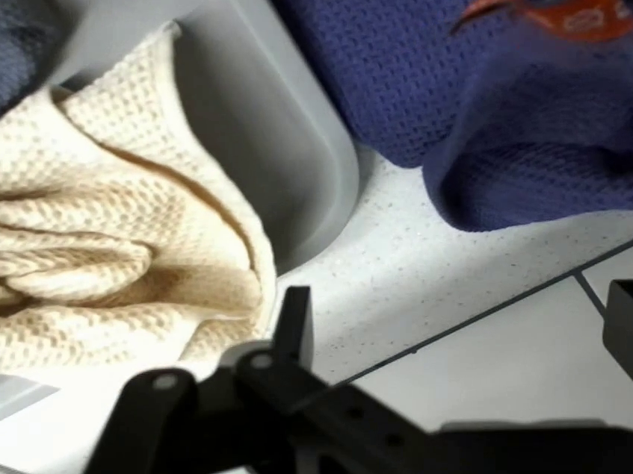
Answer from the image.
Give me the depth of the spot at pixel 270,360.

113 mm

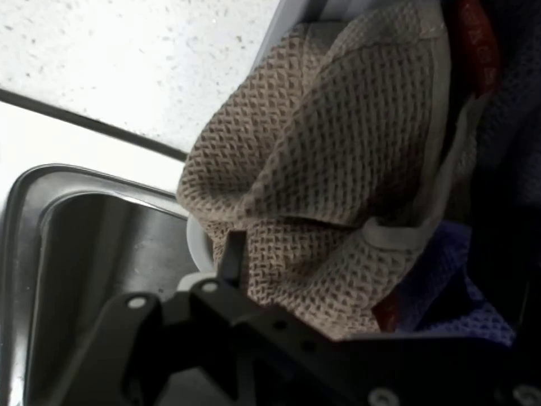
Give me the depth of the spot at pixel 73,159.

255 mm

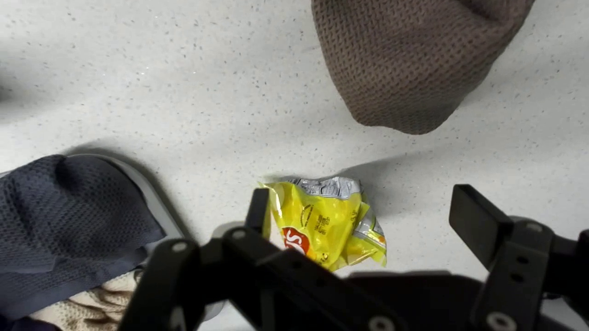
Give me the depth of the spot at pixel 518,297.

76 mm

